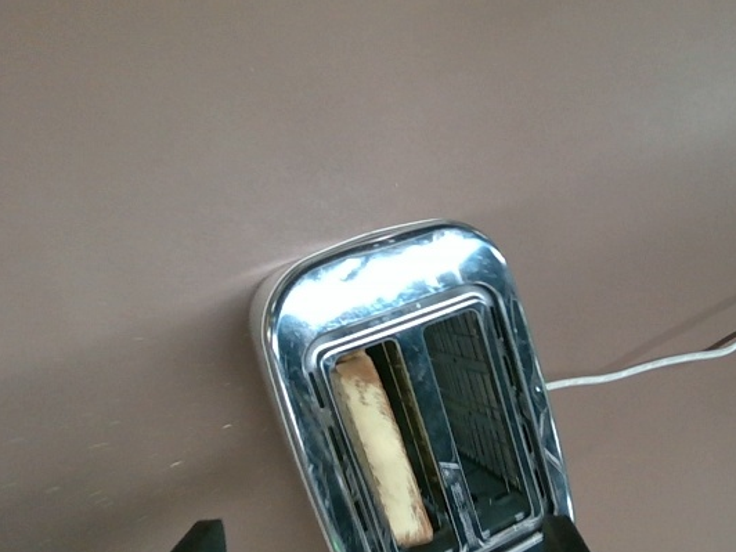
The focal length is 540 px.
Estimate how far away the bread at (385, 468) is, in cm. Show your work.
Real span ≈ 12.3 cm
Endpoints: (346, 356), (412, 545)
Span in pixels = √((412 − 346)² + (545 − 356)²) = 200 px
Depth = focal length × real span / span in pixels = 540 × 12.3 / 200 = 33.2 cm
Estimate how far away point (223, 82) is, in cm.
42.5
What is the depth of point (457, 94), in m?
0.495
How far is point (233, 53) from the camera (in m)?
0.426
